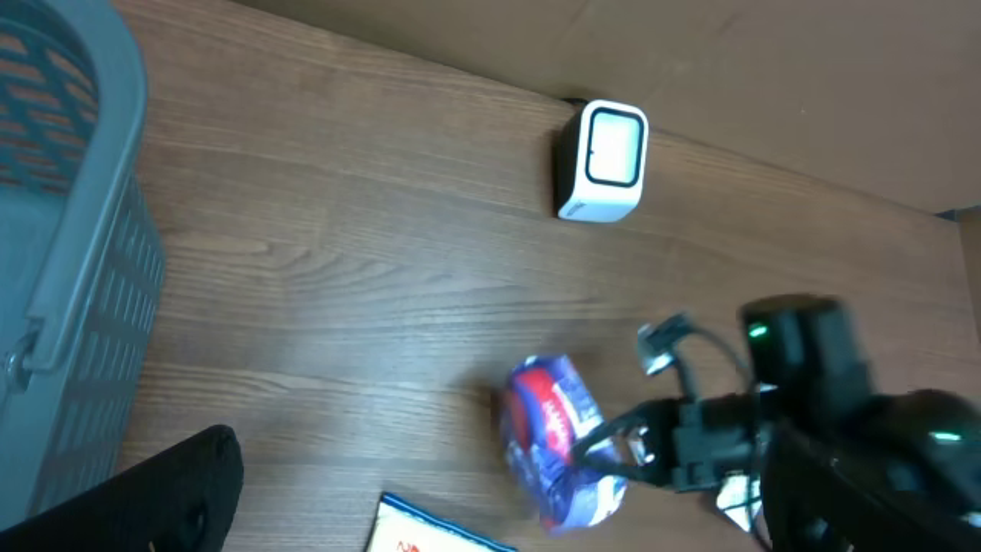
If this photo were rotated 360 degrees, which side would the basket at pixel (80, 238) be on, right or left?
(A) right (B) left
B
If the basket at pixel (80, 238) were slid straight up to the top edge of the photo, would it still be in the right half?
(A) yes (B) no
B
